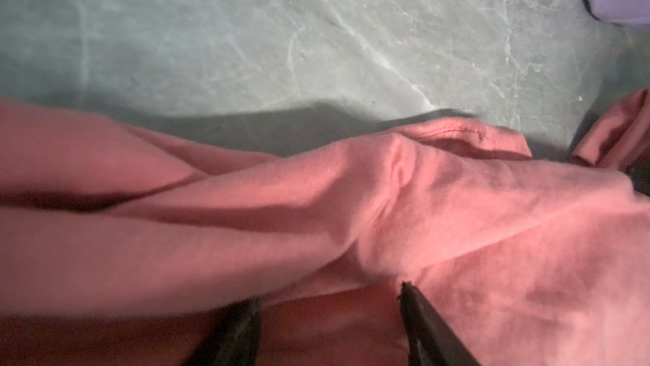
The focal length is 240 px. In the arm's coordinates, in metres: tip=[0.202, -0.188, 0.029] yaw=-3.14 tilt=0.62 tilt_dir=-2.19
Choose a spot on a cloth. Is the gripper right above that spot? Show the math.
Cloth: at (560, 289)
Where the gripper would land: (333, 302)
Error right in the image ≈ 0.114 m
Error up in the image ≈ -0.007 m (measured in the arm's xy plane; from this camera angle, the point appears above the landing spot)
Image right, in the arm's axes = (cos(yaw), sin(yaw)) = (cos(-3.14), sin(-3.14)) = (-1.000, -0.002)
Image up, in the arm's axes = (-sin(yaw), cos(yaw)) = (0.002, -1.000)
Move = error right * image right + error up * image up = 0.114 * (-1.000, -0.002) + (-0.007) * (0.002, -1.000) = (-0.114, 0.007) m
Target = tip + move = (0.202, -0.188) + (-0.114, 0.007) = (0.088, -0.181) m
Distance to move = sqrt((-0.114)^2 + 0.007^2) = 0.114 m
Lined up (within 0.02 m)? 0.114 >= 0.02, so no
